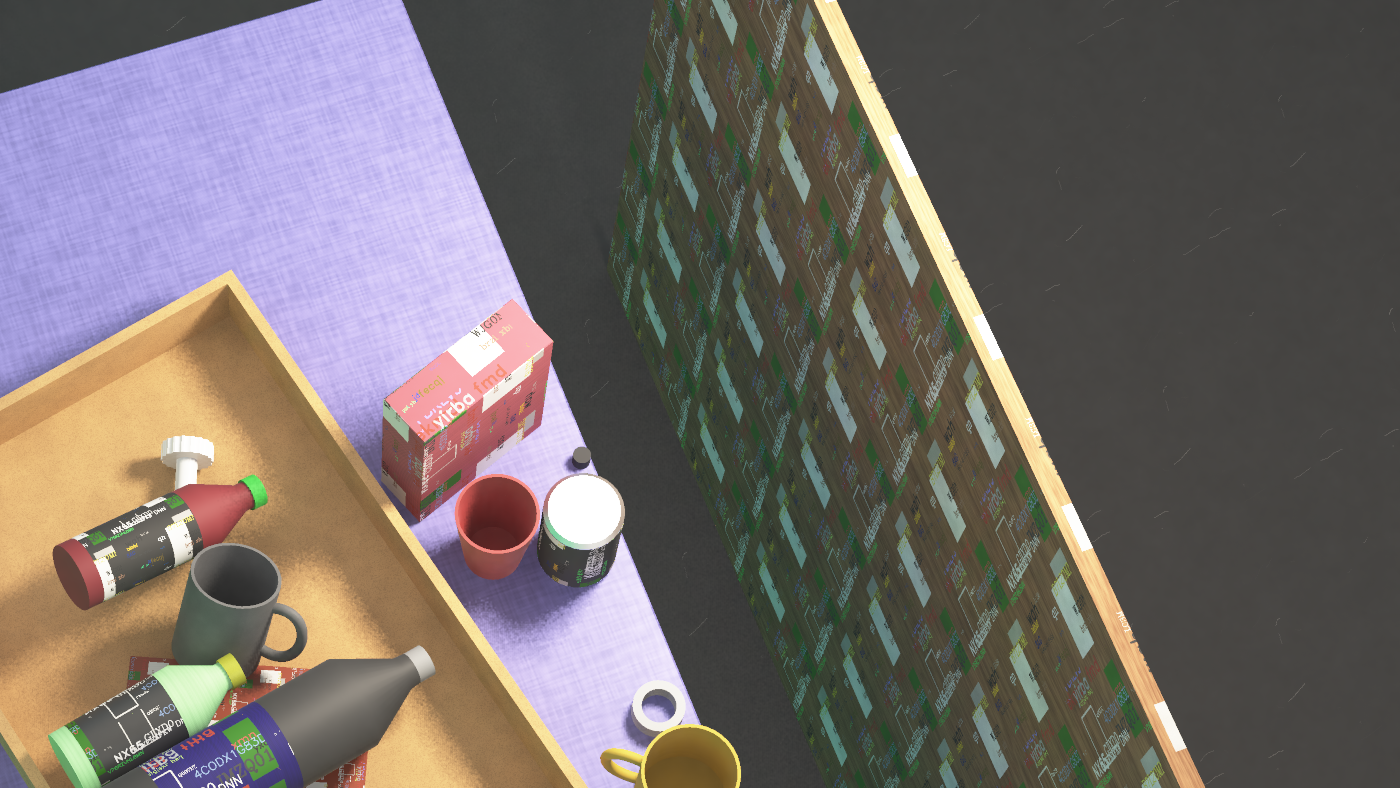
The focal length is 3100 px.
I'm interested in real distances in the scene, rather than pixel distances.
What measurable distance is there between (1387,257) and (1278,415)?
11.42 inches

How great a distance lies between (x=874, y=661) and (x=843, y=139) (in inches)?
28.18

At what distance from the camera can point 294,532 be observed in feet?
9.39

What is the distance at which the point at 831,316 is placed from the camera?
3134mm

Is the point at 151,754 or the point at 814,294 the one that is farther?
the point at 814,294

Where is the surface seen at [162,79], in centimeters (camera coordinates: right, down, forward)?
(-52.7, -30.8, 303.6)

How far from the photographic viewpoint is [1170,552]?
394.9 cm

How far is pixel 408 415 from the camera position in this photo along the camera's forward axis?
271.1 cm

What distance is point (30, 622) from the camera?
2803 millimetres

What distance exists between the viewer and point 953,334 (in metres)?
2.79

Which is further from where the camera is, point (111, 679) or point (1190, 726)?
point (1190, 726)

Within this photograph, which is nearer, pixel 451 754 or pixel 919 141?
pixel 451 754

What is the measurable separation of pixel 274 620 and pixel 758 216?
74.5 cm

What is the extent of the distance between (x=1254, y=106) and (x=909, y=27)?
1.584 feet

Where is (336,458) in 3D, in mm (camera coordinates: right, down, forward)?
(-336, 60, 2862)

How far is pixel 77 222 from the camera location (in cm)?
296.6

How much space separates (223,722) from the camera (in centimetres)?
268.4
